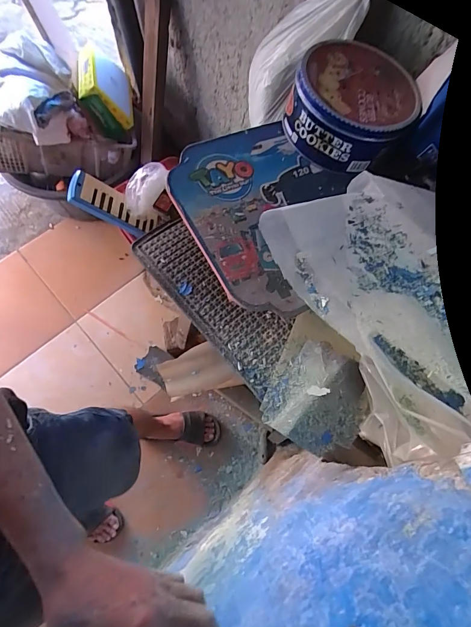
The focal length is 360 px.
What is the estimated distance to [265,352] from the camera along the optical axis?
55.9 centimetres

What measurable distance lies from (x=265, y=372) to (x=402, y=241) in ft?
0.88

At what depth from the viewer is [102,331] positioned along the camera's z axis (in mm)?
1310

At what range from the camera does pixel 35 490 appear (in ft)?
0.94

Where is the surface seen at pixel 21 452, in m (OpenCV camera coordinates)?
(-0.175, 0.114, 0.296)

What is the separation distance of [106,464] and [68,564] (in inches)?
14.58

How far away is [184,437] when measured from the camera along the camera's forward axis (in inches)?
45.09

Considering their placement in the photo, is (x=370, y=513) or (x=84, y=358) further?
(x=84, y=358)

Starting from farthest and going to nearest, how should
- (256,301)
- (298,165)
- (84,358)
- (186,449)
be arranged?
1. (84,358)
2. (186,449)
3. (298,165)
4. (256,301)

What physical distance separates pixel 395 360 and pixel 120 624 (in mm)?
288

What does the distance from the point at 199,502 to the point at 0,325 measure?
953mm

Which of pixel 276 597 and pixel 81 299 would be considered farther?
pixel 81 299

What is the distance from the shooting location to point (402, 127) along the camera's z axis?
1.712ft

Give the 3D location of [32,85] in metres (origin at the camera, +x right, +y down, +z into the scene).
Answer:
(-0.574, -0.647, 1.027)

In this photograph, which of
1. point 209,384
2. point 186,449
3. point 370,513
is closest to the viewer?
point 370,513

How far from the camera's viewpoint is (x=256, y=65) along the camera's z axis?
857 millimetres

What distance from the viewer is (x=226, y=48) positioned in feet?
3.22

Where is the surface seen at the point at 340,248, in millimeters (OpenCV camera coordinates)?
(104, -64, 361)

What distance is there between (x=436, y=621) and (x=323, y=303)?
0.739ft

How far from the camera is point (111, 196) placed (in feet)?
3.40

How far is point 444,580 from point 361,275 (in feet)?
0.78

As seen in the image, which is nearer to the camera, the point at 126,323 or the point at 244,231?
the point at 244,231

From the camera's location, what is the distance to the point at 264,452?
1.18 meters
